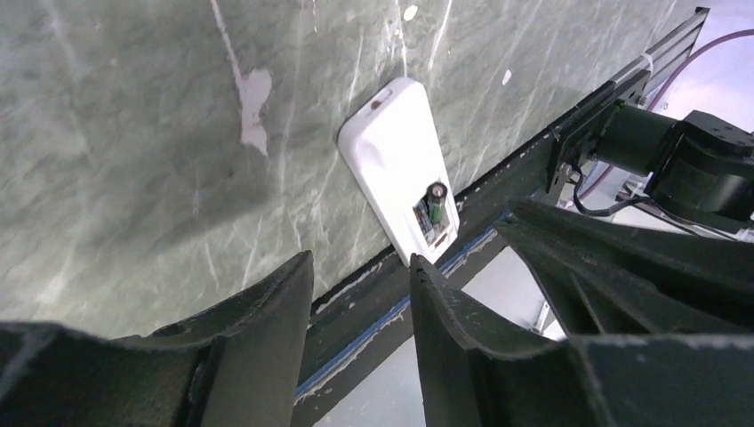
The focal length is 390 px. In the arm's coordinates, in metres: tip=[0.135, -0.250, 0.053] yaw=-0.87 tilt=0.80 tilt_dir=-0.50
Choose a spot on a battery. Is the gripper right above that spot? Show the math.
Battery: at (436, 190)
Going straight down, the gripper lands at: (291, 209)
Error right in the image ≈ 0.073 m
Error up in the image ≈ -0.009 m (measured in the arm's xy plane; from this camera angle, the point appears above the landing spot)
Image right, in the arm's axes = (cos(yaw), sin(yaw)) = (cos(-0.87), sin(-0.87)) = (0.645, -0.764)
Image up, in the arm's axes = (-sin(yaw), cos(yaw)) = (0.764, 0.645)
Move = error right × image right + error up × image up = 0.073 × (0.645, -0.764) + (-0.009) × (0.764, 0.645) = (0.040, -0.062) m
Goal = tip + move = (0.135, -0.250) + (0.040, -0.062) = (0.175, -0.312) m
Distance to move = √(0.040² + (-0.062)²) = 0.074 m
Lined up (within 0.02 m)? 0.074 ≥ 0.02, so no
